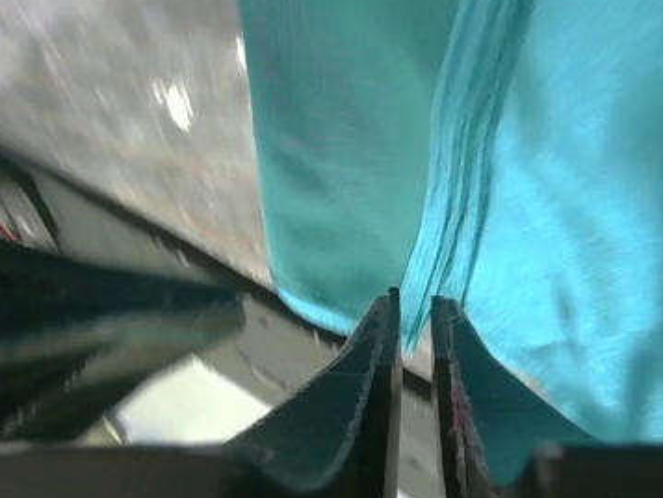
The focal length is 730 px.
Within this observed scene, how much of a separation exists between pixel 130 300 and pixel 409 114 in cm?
8.3

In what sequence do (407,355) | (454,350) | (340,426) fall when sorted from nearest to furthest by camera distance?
1. (340,426)
2. (454,350)
3. (407,355)

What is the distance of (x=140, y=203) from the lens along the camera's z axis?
38.1 cm

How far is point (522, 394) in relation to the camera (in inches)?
3.65

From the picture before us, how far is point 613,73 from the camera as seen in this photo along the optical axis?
140mm

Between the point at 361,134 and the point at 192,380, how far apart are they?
1.202 ft

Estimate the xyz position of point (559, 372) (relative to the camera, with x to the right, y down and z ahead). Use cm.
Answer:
(6.9, 3.8, 21.6)

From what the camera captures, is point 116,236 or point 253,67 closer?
point 253,67

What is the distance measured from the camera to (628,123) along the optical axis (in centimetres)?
14.5

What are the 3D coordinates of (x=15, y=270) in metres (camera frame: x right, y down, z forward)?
(-0.066, 0.004, 0.164)

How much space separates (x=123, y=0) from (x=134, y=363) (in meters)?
0.14

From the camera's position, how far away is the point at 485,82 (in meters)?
0.17

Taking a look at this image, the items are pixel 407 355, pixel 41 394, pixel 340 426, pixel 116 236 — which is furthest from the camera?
pixel 116 236

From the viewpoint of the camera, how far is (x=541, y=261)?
7.64 inches

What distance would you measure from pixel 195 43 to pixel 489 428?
0.656ft

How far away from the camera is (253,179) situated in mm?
285

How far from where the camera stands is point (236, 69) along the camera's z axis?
0.24 meters

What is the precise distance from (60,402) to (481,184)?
117 mm

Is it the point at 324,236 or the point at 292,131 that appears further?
the point at 324,236

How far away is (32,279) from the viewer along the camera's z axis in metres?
0.17

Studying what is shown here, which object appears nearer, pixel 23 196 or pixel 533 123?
pixel 533 123

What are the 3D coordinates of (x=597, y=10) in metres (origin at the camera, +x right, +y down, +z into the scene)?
(0.052, -0.047, 0.135)

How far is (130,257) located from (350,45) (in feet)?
0.96
